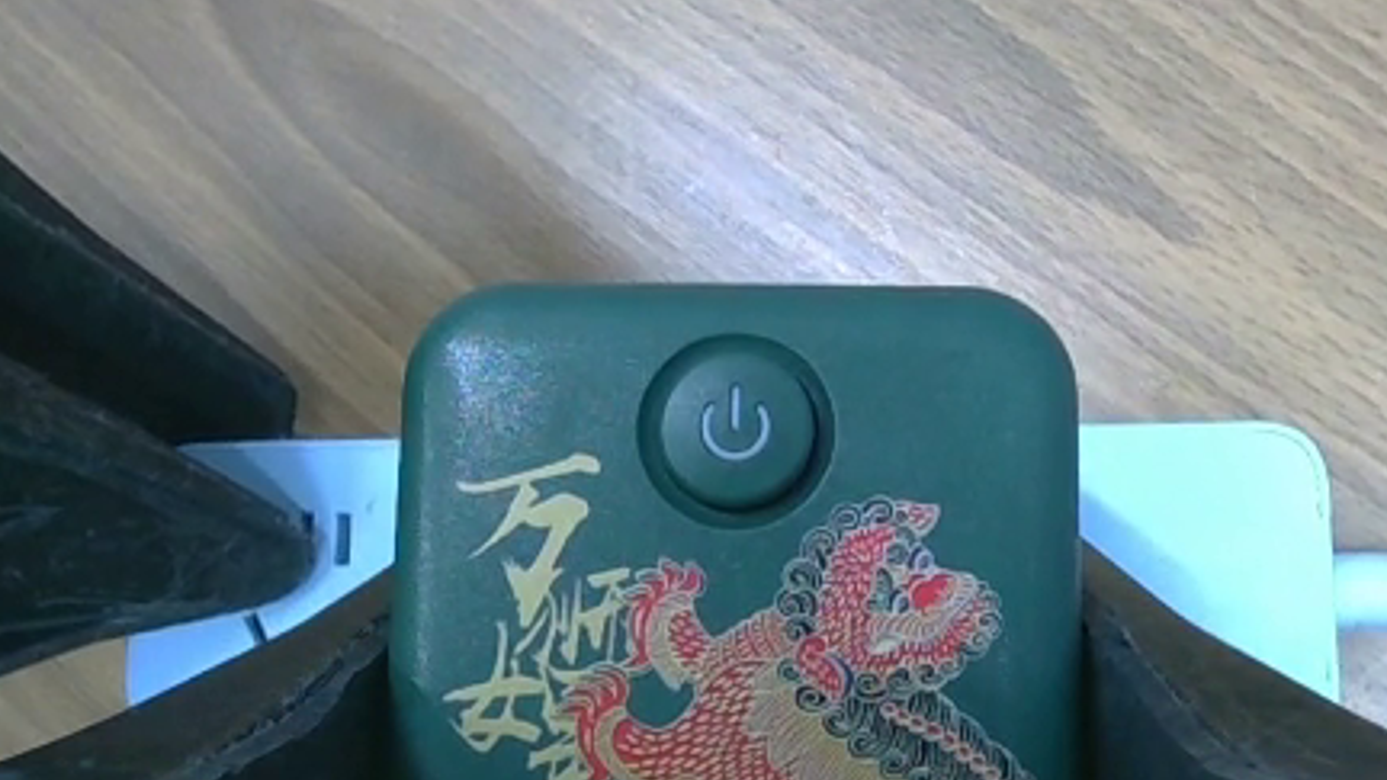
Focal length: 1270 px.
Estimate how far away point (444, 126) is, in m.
0.226
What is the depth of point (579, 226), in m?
0.217
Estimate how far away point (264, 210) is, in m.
0.231
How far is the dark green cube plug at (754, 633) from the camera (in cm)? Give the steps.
True span: about 5.5 cm
Endpoints: (393, 633), (1077, 633)
Span in pixels = 1077 - 393 = 684 px
Depth = focal length * true span / span in pixels = 1270 * 5.5 / 684 = 10.2 cm
